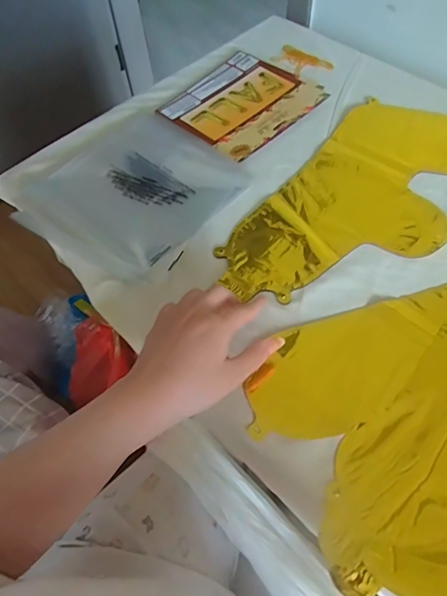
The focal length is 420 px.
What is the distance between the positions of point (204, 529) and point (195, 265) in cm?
34.5

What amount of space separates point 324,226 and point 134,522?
0.43 m

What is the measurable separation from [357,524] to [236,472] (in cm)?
27.4

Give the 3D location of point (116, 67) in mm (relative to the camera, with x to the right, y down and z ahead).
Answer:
(-447, -964, 1771)

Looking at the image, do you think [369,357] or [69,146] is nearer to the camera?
[369,357]

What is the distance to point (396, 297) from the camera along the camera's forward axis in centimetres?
44.8

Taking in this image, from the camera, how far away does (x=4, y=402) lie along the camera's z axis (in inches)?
29.55

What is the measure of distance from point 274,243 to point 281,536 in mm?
376

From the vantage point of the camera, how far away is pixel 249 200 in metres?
0.52

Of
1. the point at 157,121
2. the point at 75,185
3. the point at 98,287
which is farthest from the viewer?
the point at 157,121

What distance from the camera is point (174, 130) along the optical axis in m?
0.59

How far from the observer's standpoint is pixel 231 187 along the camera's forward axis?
0.52 m

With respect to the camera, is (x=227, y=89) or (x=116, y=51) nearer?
(x=227, y=89)

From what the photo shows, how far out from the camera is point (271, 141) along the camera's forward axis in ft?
1.89

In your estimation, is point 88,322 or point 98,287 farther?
point 88,322

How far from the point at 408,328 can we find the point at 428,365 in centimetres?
4.2

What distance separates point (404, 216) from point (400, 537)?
336 millimetres

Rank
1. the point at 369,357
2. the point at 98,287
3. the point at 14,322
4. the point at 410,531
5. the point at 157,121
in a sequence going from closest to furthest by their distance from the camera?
the point at 410,531, the point at 369,357, the point at 98,287, the point at 157,121, the point at 14,322

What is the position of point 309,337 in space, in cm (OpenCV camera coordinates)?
(8.7, 4.0, 42.8)

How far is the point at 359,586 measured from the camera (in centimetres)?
31.9

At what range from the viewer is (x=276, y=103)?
615 millimetres

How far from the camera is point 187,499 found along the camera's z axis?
0.55m

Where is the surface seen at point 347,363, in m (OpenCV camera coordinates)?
(0.121, 0.064, 0.413)
